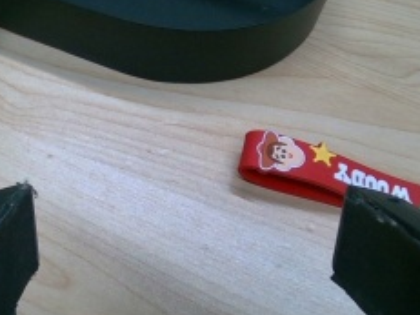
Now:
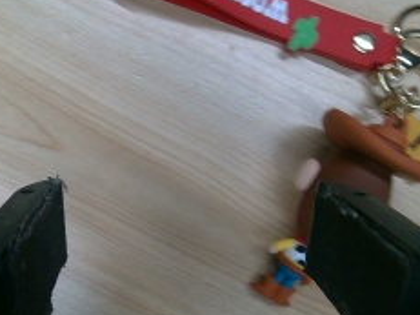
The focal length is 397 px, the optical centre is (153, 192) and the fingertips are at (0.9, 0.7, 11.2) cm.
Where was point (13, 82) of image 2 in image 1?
[147, 278]
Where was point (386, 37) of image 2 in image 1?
out of view
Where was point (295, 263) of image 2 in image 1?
out of view
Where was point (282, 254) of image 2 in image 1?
out of view
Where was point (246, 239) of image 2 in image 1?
out of view
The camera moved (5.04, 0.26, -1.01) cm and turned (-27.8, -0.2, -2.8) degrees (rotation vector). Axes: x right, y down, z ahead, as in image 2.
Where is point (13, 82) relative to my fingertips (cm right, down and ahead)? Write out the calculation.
Match in image 1: (147, 278)
Lens distortion: small
Without the rotation = (147, 278) rotated by (27.8, 0.2, 2.8) degrees = (149, 81)
Parallax in x = 149 - 13 = 136 px
Pixels from centre = 149 - 153 = -4 px
Depth = (focal length * move right - pixels from centre * move ahead) / parallax = (397 * 5.04 - (-4) * (-1.01)) / 136 = (2000.88 - 4.04) / 136 = 1996.84 / 136 = 14.7 cm
Right of the camera = (x - centre x) * depth / focal length = (13 - 153) * 14.7 / 397 = -5.2 cm
Down from the camera = (y - centre y) * depth / focal length = (82 - 192) * 14.7 / 397 = -4.1 cm
From the fingertips = (right, down, depth) - fingertips = (-5.2, -4.1, 14.7) - (0.9, 0.7, 11.2) = (-6.1, -4.8, 3.5) cm
Between the fingers? no
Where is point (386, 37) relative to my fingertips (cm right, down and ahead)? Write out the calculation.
Match in image 1: out of view, so can't triangulate
Depth ~ 14.4 cm
Right of the camera = (x - centre x) * depth / focal length = (386 - 153) * 14.4 / 397 = 8.5 cm
Down from the camera = (y - centre y) * depth / focal length = (37 - 192) * 14.4 / 397 = -5.6 cm
From the fingertips = (right, down, depth) - fingertips = (8.5, -5.6, 14.4) - (0.9, 0.7, 11.2) = (7.6, -6.3, 3.2) cm
Between the fingers? no
